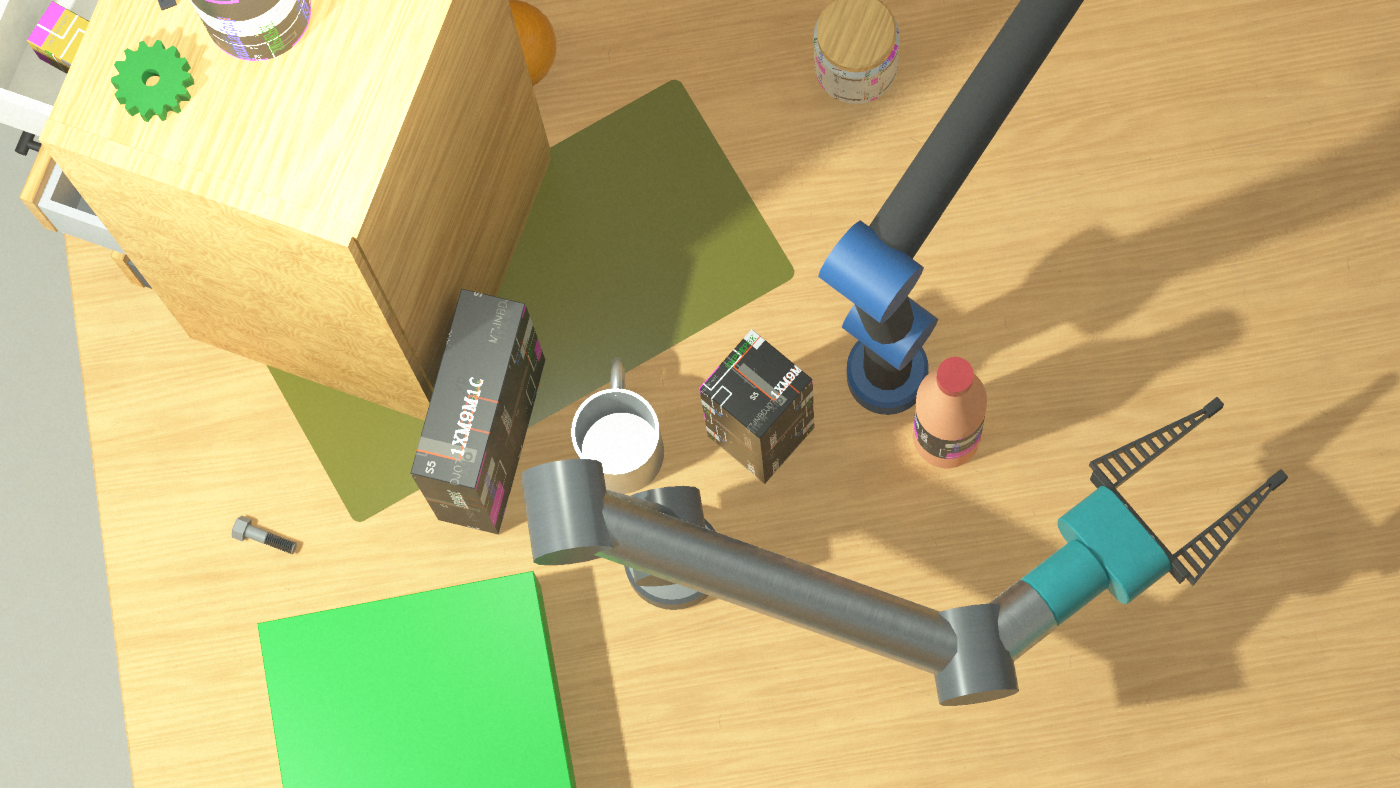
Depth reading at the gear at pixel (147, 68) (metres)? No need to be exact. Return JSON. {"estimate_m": 2.5}
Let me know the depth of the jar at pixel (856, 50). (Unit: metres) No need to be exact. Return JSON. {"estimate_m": 3.0}
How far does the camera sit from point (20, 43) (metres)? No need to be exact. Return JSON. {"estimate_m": 2.6}
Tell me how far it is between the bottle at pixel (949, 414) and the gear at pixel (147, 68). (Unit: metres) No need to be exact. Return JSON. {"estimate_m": 0.8}
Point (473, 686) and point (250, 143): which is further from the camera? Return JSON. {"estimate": "point (473, 686)"}
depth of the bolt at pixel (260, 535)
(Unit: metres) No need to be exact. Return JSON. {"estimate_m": 3.0}
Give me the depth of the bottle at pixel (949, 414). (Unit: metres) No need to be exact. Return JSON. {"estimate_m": 2.8}
